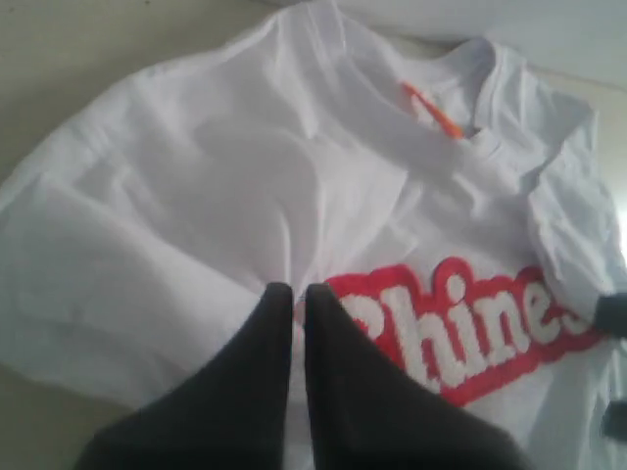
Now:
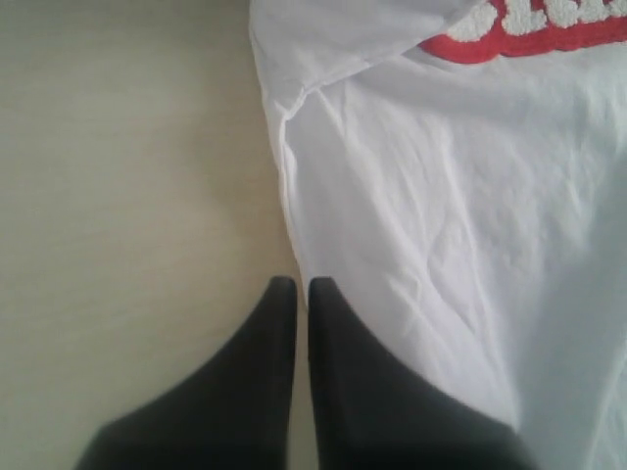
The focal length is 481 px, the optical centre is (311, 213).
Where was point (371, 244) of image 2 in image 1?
out of view
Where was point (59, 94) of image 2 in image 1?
out of view
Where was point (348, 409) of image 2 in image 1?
on the gripper
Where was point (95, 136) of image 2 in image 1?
out of view
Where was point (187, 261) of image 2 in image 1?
out of view
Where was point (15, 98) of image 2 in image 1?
out of view
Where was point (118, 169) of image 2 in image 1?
out of view
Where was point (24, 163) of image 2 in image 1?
out of view
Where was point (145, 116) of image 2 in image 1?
out of view
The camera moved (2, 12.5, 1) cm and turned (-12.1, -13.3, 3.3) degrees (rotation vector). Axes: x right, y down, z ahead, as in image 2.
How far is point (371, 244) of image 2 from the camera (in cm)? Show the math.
In image 1: out of view, so can't triangulate
Depth ≈ 19.7 cm
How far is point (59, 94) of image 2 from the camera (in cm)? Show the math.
In image 1: out of view, so can't triangulate
Depth ≈ 16.9 cm
